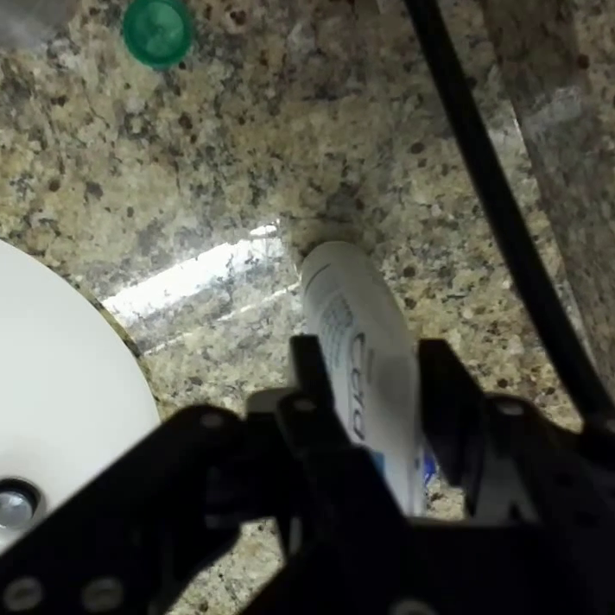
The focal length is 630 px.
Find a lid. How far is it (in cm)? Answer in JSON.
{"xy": [160, 50], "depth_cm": 28.6}
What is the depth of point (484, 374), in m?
0.349
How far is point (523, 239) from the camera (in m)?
0.163
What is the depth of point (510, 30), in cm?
26.9
